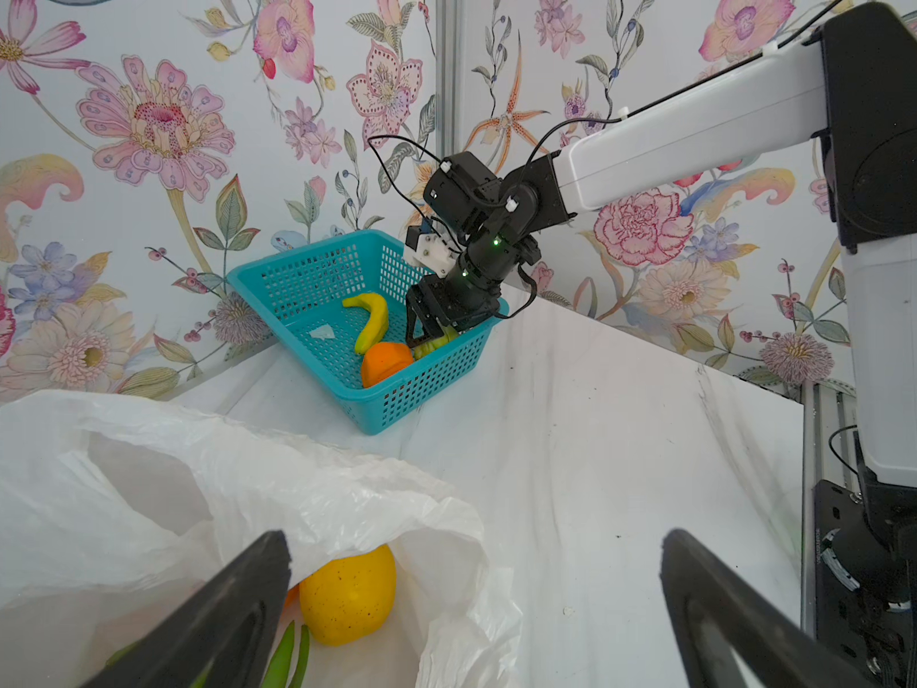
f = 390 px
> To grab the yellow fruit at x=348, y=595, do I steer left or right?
I'd say left.
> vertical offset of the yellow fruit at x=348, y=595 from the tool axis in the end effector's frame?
Approximately 20.5 centimetres down.
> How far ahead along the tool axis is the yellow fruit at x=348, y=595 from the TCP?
Something like 11.6 centimetres.
